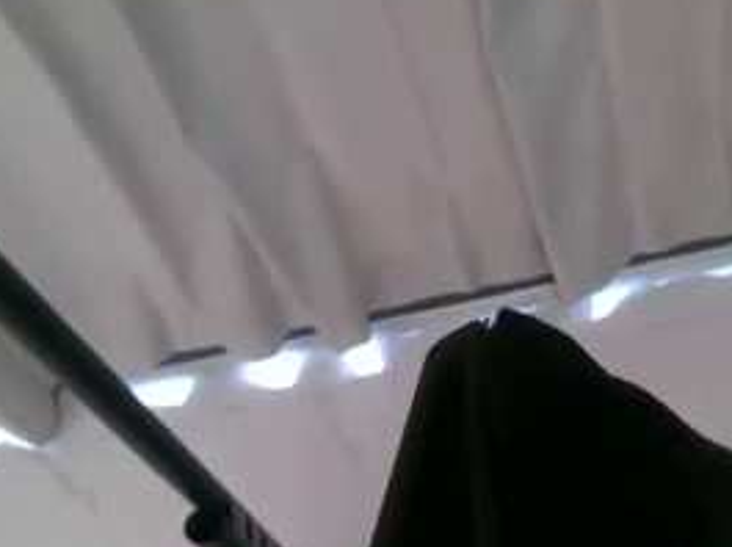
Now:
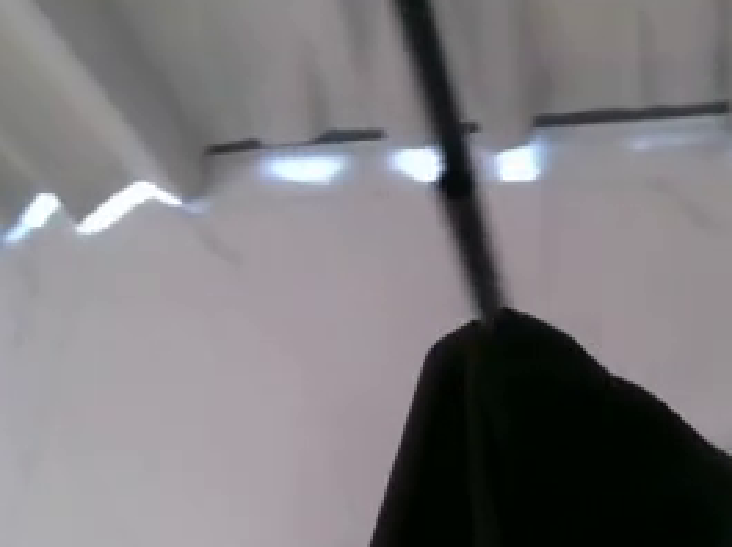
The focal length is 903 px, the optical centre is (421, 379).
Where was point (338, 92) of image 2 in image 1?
[172, 315]
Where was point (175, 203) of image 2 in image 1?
[27, 446]
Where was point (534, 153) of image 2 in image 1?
[379, 345]
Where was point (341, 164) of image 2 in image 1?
[190, 383]
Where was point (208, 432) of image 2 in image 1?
out of view
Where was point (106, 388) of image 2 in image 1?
out of view
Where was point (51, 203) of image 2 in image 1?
out of view
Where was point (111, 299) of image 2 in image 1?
out of view
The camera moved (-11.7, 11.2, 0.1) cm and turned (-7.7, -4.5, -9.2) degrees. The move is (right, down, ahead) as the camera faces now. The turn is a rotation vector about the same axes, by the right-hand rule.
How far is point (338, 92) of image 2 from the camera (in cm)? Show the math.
Match in image 1: (172, 315)
Lens distortion: small
Corrected for the turn = (172, 315) rotated by (7.7, 4.5, 9.2) degrees = (265, 160)
Shift in x = 265 - 338 = -73 px
Pixels from centre = 265 - 421 = -156 px
Depth = (focal length × move right - pixels from centre × move ahead) / shift = (903 × (-11.7) - (-156) × 0.1) / (-73) = (-10565.1 - (-15.6)) / (-73) = -10549.5 / (-73) = 144.5 cm
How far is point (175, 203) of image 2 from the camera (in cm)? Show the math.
Match in image 1: (27, 446)
Lens distortion: small
Corrected for the turn = (27, 446) rotated by (7.7, 4.5, 9.2) degrees = (112, 268)
Shift in y = 268 - 203 = 65 px
Pixels from centre = 268 - 379 = -111 px
Depth = (focal length × move down - pixels from centre × move ahead) / shift = (903 × 11.2 - (-111) × 0.1) / 65 = (10113.6 - (-11.1)) / 65 = 10124.7 / 65 = 155.8 cm
